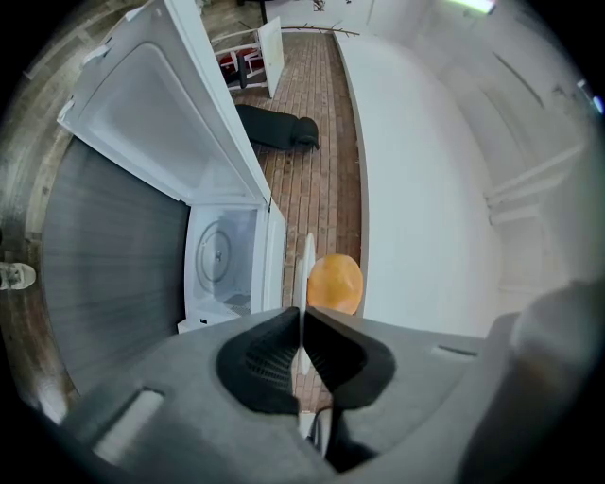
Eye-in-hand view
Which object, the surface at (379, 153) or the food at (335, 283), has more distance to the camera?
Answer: The surface at (379, 153).
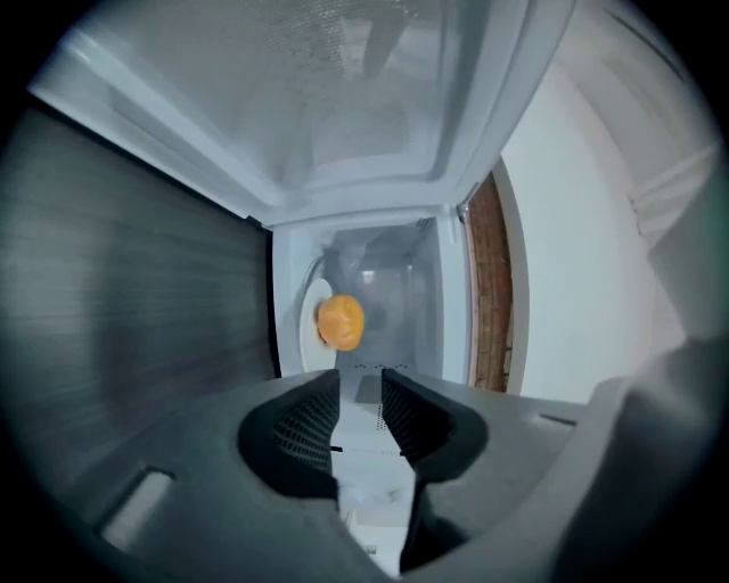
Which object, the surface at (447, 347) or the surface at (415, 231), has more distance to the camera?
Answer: The surface at (415, 231).
